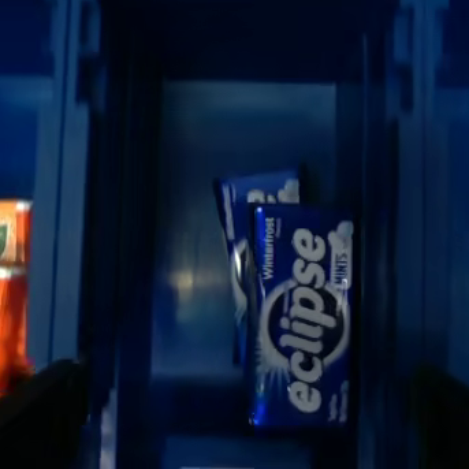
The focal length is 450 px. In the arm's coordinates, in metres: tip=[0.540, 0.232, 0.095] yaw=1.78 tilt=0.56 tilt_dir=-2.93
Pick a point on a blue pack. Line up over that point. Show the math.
Blue pack: at (301, 289)
Going straight down, the gripper lands at: (254, 327)
Offset right in the picture ≈ 0.015 m
Offset up in the picture ≈ 0.014 m
Picture right, in the arm's axes = (cos(yaw), sin(yaw)) = (cos(1.78), sin(1.78)) = (-0.208, 0.978)
Picture up, in the arm's axes = (-sin(yaw), cos(yaw)) = (-0.978, -0.208)
Move = offset right × picture right + offset up × picture up = 0.015 × (-0.208, 0.978) + 0.014 × (-0.978, -0.208) = (-0.017, 0.012) m
New position = tip + move = (0.540, 0.232) + (-0.017, 0.012) = (0.523, 0.244) m
Length of the move = √((-0.017)² + 0.012²) = 0.021 m
Lined up before the move (within 0.02 m)? 0.021 ≥ 0.02, so no
